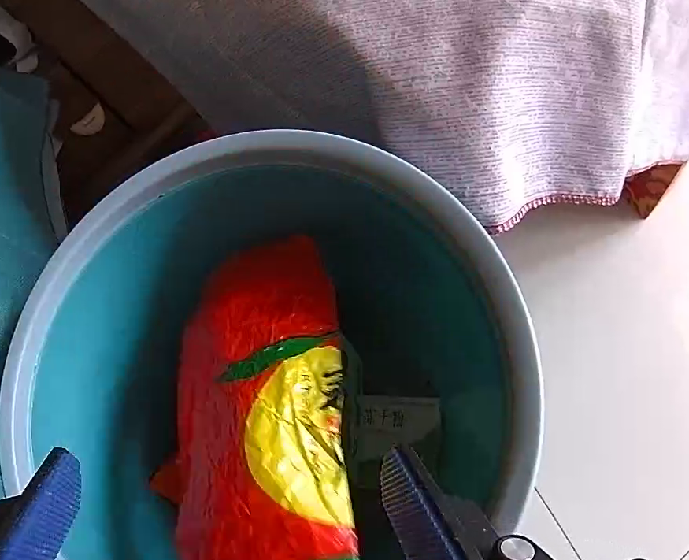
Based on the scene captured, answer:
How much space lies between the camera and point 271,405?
0.593 feet

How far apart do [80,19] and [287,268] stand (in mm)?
407

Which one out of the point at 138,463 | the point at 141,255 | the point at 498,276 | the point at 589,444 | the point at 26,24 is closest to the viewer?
the point at 498,276

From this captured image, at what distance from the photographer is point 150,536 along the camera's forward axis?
8.96 inches

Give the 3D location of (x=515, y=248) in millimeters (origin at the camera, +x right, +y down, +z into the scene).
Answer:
(228, -45, 615)

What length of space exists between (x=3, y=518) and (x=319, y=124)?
0.748ft

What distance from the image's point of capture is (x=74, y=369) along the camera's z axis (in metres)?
0.23

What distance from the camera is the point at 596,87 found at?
0.652 feet

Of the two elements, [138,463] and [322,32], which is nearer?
[322,32]

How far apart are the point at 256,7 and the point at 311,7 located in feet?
0.12

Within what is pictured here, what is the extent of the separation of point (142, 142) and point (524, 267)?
531 mm

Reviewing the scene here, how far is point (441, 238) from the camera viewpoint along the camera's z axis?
0.593ft

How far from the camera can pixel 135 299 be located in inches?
10.10

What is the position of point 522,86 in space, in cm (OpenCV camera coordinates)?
(8.1, -8.4, 19.0)

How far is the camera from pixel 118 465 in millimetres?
245

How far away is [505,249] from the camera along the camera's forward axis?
0.62 m

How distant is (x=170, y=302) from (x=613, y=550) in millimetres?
575

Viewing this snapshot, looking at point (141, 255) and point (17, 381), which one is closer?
point (17, 381)

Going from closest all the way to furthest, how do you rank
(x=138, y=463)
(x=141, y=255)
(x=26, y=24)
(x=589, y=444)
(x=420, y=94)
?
(x=420, y=94)
(x=141, y=255)
(x=138, y=463)
(x=26, y=24)
(x=589, y=444)

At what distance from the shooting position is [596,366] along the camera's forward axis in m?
0.55

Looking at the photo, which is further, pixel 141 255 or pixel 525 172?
pixel 141 255

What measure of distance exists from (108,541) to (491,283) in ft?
0.70

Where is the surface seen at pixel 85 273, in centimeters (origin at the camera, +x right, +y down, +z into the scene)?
(-12.8, -0.5, 21.7)
